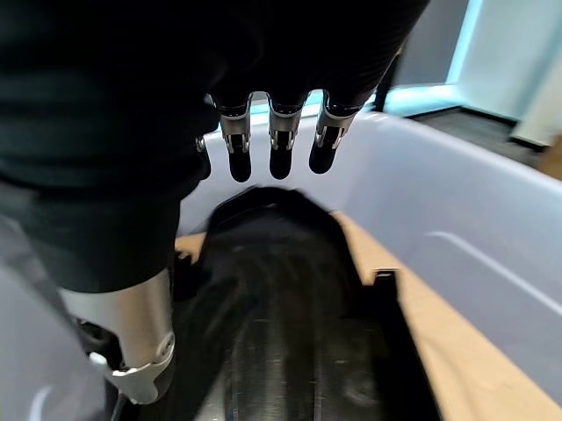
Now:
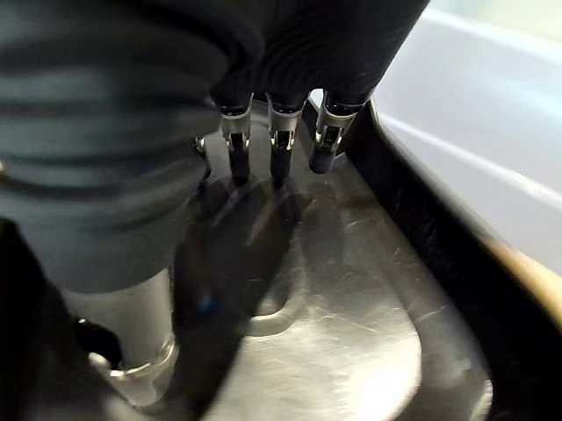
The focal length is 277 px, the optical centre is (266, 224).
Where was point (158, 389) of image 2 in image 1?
on the gripper
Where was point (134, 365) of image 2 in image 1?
on the gripper
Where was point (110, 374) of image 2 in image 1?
on the gripper
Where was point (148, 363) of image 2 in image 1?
on the gripper
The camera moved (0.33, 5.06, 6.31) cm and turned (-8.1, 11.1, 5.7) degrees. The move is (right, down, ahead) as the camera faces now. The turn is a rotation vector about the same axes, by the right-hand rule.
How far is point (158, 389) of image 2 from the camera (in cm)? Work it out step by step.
In image 1: it moves with the camera, so can't triangulate
Depth by eye: about 8.5 cm
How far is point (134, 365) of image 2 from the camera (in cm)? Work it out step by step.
In image 1: it moves with the camera, so can't triangulate
Depth by eye: about 7.6 cm
